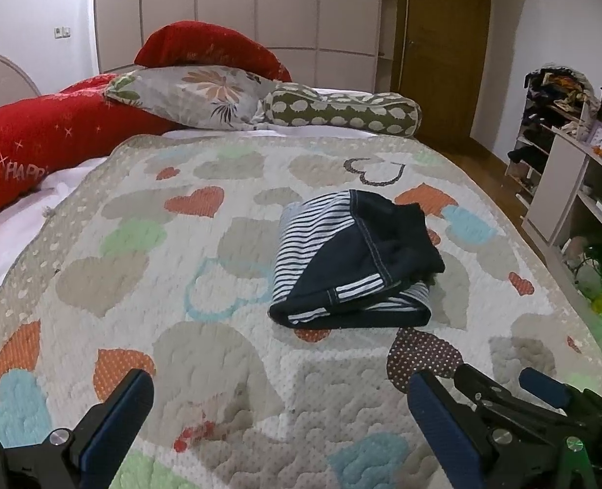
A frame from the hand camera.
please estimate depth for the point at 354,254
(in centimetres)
From the viewpoint of this photo, the point at 354,254 is 26.8 cm away.
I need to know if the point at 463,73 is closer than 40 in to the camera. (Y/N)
N
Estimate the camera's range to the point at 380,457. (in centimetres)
The point at 380,457 sits 16.4 cm from the camera.
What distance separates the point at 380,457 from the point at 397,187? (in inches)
The actual distance between the point at 380,457 and the point at 397,187 is close to 16.2 in.
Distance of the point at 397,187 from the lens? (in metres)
The point at 397,187 is at a depth of 0.482 m.
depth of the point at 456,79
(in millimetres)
The range from the camera to the point at 456,79 is 2339 mm.
